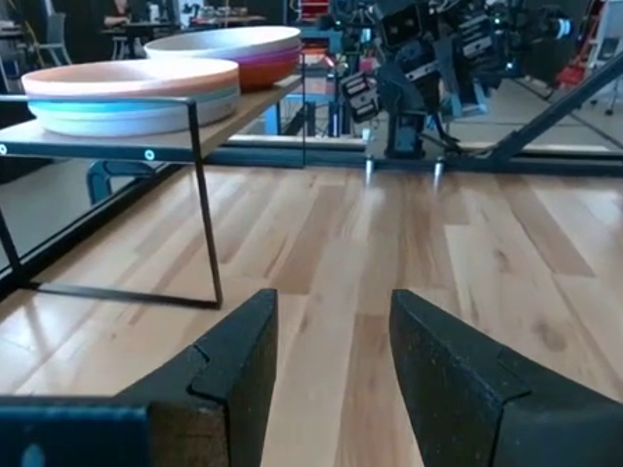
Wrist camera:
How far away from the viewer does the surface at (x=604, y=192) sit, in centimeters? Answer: 62.7 centimeters.
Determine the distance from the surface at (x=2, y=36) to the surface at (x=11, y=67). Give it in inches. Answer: 15.8 inches.
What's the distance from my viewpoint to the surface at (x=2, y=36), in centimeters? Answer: 363.9 centimeters.
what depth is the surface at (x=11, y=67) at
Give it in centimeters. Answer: 398.9 centimeters.
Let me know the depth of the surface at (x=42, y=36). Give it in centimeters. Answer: 416.0 centimeters.
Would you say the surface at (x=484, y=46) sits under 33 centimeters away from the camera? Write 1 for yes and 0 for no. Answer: 0
